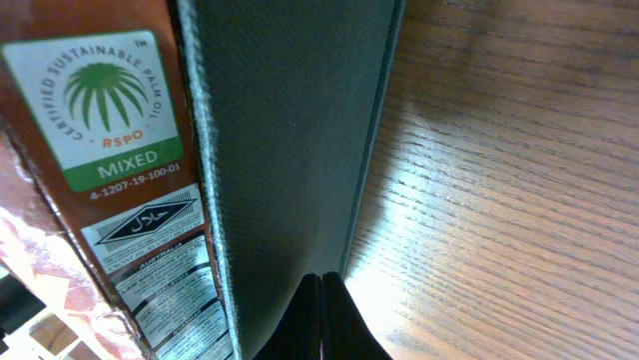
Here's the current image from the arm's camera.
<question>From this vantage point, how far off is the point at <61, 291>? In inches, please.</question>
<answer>2.7 in</answer>
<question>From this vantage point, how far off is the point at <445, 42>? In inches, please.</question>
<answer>3.6 in</answer>
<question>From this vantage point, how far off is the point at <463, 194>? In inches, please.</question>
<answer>4.5 in</answer>
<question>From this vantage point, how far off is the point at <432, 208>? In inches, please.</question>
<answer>4.9 in</answer>
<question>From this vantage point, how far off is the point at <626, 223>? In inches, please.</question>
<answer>3.8 in</answer>
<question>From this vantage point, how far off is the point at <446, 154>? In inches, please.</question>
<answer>4.3 in</answer>
